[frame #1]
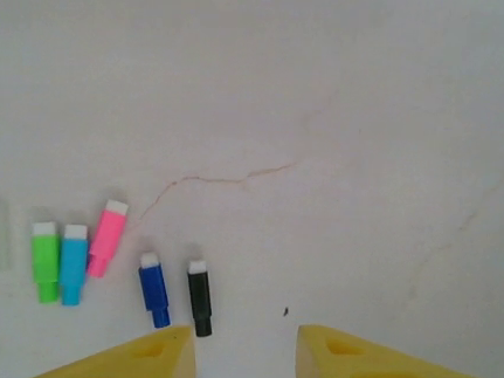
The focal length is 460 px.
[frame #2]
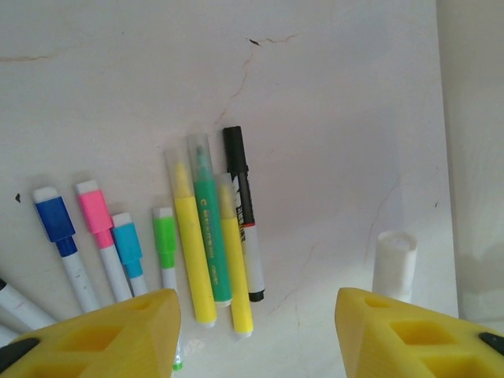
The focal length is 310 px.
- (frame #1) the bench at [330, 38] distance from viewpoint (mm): 284
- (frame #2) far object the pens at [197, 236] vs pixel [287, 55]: pixel [287, 55]
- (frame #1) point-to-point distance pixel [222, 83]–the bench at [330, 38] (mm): 74
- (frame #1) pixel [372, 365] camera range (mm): 73
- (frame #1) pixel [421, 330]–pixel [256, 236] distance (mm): 117
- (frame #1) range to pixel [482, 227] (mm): 295
